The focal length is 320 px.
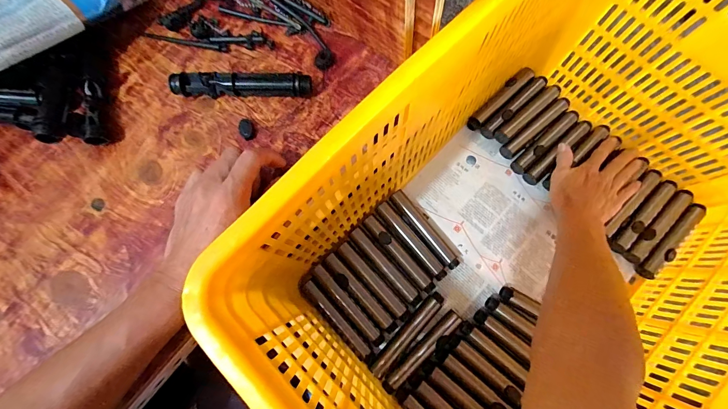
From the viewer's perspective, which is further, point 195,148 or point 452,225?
point 452,225

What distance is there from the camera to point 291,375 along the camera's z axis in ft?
0.850

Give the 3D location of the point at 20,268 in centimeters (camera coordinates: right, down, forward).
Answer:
(-33.8, 6.3, 31.4)

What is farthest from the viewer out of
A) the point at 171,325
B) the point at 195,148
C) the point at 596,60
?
the point at 596,60

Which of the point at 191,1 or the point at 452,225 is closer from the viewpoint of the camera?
the point at 191,1

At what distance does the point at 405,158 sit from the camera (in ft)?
1.493

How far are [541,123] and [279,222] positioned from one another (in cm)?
49.2

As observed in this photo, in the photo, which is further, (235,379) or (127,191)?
(127,191)

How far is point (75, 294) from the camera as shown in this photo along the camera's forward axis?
310mm

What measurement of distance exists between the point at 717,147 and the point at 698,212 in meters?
0.118

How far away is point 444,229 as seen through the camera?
1.723 feet

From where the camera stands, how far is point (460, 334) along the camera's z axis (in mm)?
471

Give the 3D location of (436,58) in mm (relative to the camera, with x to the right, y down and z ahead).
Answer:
(61, -124, 271)

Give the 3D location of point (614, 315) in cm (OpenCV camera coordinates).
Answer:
(22.4, 9.9, 28.6)

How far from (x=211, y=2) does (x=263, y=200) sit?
278mm

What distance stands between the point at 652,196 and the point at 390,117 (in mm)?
498

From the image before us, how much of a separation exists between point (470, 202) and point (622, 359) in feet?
1.006

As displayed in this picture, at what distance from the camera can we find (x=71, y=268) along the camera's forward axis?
0.316 metres

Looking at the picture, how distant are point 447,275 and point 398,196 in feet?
0.484

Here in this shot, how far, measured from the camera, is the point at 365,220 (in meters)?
0.513

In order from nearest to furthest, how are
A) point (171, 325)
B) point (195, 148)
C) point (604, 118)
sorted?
point (171, 325) < point (195, 148) < point (604, 118)

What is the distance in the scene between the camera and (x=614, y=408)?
22.7 cm

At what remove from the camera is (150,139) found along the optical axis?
0.343 m
